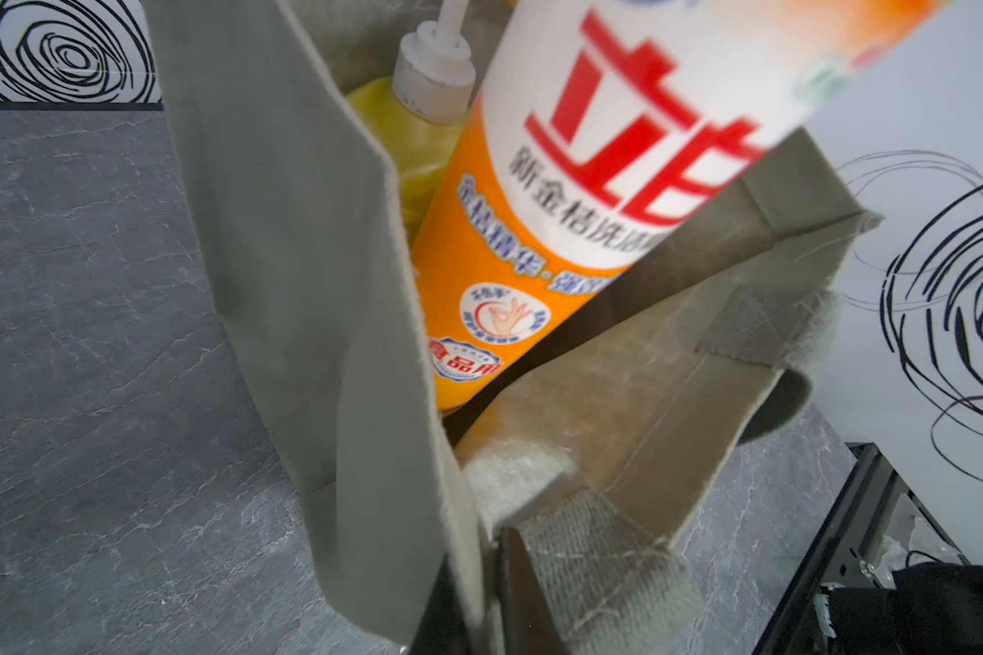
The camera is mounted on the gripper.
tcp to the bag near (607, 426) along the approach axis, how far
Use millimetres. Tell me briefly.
The gripper's remaining advance to be level with the bag near (607, 426) is 41 millimetres.
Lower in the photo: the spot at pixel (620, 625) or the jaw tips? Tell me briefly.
In the photo, the spot at pixel (620, 625) appears lower than the jaw tips.
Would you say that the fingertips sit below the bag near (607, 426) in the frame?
Yes.
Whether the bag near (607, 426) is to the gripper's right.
yes
